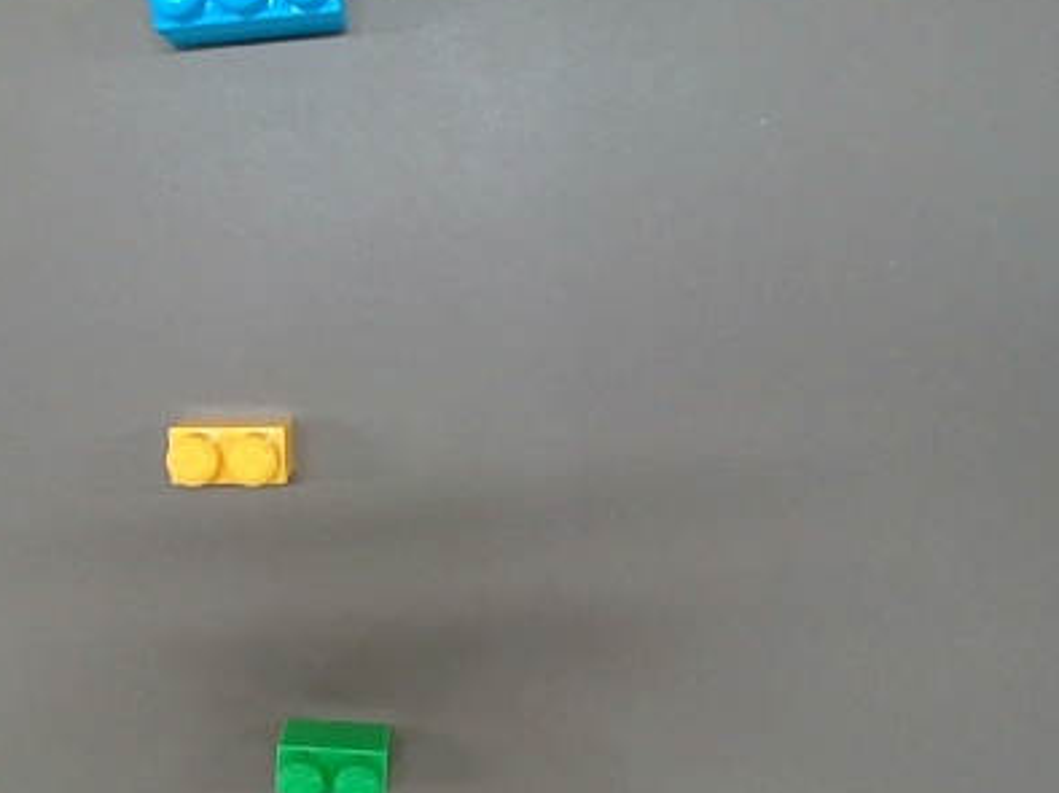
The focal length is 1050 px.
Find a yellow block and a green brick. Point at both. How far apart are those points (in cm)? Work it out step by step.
Yellow block: pixel (208, 452), depth ≈ 54.8 cm
Green brick: pixel (329, 756), depth ≈ 58.4 cm
Offset in the image plane ≈ 18.1 cm
Depth offset = 58.4 − 54.8 = 3.6 cm
Distance = √(offset in the image plane² + depth offset²) = √(18.1² + 3.6²) = 18.5 cm
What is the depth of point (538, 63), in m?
0.549
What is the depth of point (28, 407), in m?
0.592
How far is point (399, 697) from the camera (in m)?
0.618
